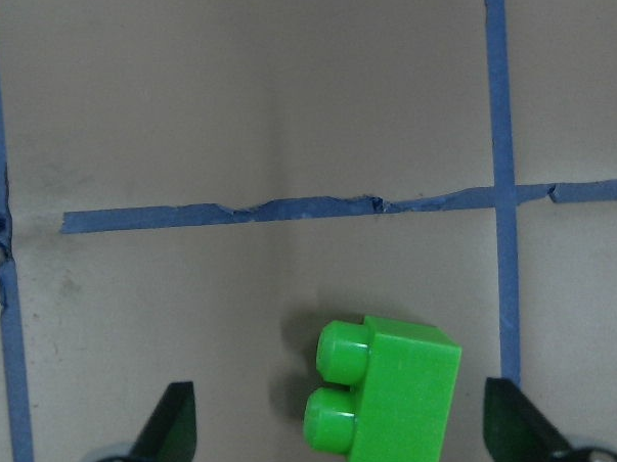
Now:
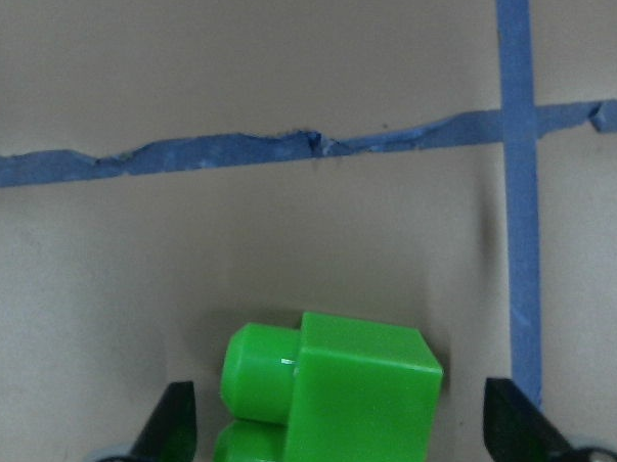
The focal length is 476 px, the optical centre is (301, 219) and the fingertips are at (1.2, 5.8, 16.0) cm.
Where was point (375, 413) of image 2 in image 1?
[418, 378]
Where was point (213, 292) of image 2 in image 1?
[305, 300]
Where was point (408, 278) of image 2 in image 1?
[434, 294]
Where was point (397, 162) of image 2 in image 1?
[429, 218]
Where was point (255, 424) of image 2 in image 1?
[337, 388]
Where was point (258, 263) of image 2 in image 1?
[336, 281]
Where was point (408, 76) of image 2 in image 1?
[437, 163]
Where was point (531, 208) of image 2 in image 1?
[513, 250]
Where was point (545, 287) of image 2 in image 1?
[522, 301]
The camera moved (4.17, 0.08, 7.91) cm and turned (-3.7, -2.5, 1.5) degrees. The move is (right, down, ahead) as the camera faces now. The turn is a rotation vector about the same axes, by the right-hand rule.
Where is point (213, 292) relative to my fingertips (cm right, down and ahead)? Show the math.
In image 1: (305, 300)
Lens distortion: small
With the camera's turn undone = (305, 300) rotated by (3.7, 2.5, -1.5) degrees = (327, 268)
Shift in x = 327 - 213 = 114 px
Pixels from centre = 327 - 301 = 26 px
Depth = (focal length * move right - pixels from centre * move ahead) / shift = (476 * 4.17 - 26 * 7.91) / 114 = (1984.92 - 205.66) / 114 = 1779.26 / 114 = 15.6 cm
Right of the camera = (x - centre x) * depth / focal length = (213 - 301) * 15.6 / 476 = -2.9 cm
Down from the camera = (y - centre y) * depth / focal length = (292 - 219) * 15.6 / 476 = 2.4 cm
From the fingertips = (right, down, depth) - fingertips = (-2.9, 2.4, 15.6) - (1.2, 5.8, 16.0) = (-4.1, -3.4, -0.4) cm
Between the fingers? no
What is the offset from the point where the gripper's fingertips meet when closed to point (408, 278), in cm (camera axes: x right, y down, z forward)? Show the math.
In image 1: (434, 294)
Lens distortion: small
With the camera's turn undone = (434, 294) rotated by (3.7, 2.5, -1.5) degrees = (457, 260)
Shift in x = 457 - 408 = 49 px
Pixels from centre = 457 - 301 = 156 px
Depth = (focal length * move right - pixels from centre * move ahead) / shift = (476 * 4.17 - 156 * 7.91) / 49 = (1984.92 - 1233.96) / 49 = 750.96 / 49 = 15.3 cm
Right of the camera = (x - centre x) * depth / focal length = (408 - 301) * 15.3 / 476 = 3.4 cm
Down from the camera = (y - centre y) * depth / focal length = (278 - 219) * 15.3 / 476 = 1.9 cm
From the fingertips = (right, down, depth) - fingertips = (3.4, 1.9, 15.3) - (1.2, 5.8, 16.0) = (2.2, -3.9, -0.7) cm
Between the fingers? no
